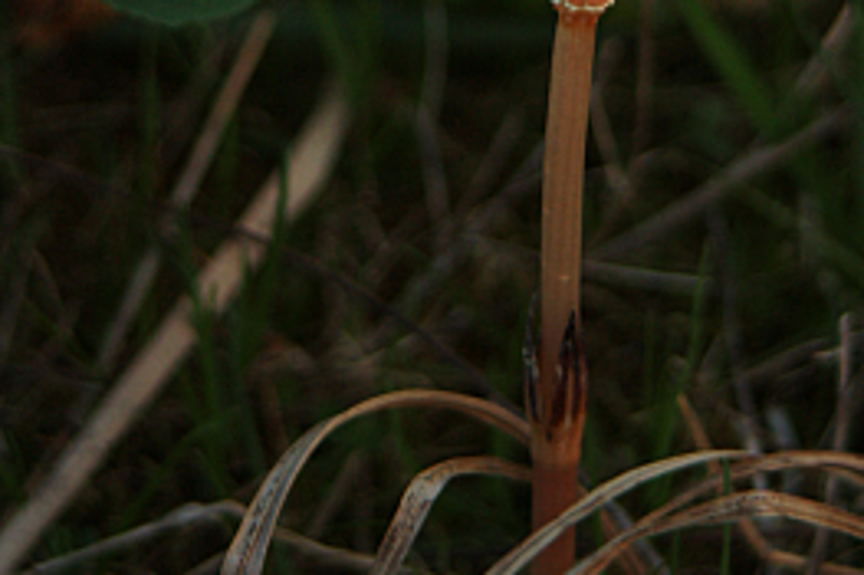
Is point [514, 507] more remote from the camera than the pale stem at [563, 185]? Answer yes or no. yes
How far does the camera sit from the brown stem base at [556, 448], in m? around 0.273 meters
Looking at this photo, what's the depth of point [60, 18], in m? around 0.378 meters
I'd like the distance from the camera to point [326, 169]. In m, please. around 0.373 meters
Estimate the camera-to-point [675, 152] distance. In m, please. around 0.382 meters
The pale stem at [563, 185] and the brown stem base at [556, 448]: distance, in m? around 0.034 meters
